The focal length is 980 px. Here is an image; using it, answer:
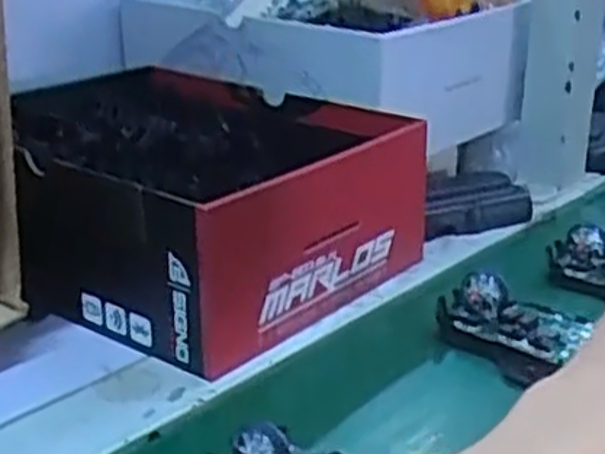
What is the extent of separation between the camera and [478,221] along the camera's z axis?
636 mm

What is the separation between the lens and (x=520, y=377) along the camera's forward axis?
45.9cm

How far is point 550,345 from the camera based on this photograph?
475mm

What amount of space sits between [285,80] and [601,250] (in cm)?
22.4

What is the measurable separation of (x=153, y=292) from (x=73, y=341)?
0.198 feet

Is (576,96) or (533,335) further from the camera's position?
(576,96)

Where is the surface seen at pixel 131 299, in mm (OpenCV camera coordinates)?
(-85, 36, 489)

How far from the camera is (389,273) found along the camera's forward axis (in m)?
0.575

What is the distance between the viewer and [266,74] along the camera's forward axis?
0.635 metres

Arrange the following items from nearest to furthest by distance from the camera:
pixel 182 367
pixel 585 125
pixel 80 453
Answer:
1. pixel 80 453
2. pixel 182 367
3. pixel 585 125

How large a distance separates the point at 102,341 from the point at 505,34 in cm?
34.5

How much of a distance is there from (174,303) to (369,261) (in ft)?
0.427

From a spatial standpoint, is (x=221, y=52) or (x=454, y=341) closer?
(x=454, y=341)

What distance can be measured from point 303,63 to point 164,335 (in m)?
0.216

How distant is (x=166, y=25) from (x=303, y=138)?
5.70 inches

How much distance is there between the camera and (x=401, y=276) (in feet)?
1.900

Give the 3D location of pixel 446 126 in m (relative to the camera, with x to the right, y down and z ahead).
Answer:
(0.097, -0.067, 0.652)

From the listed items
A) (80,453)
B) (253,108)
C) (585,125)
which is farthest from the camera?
(585,125)

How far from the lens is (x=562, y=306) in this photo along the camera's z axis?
52.9 cm

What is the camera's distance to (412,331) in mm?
522

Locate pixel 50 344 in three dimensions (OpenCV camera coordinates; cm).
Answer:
(-12.9, 6.0, 50.7)

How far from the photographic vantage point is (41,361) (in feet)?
1.609

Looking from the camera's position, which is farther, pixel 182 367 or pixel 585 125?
pixel 585 125
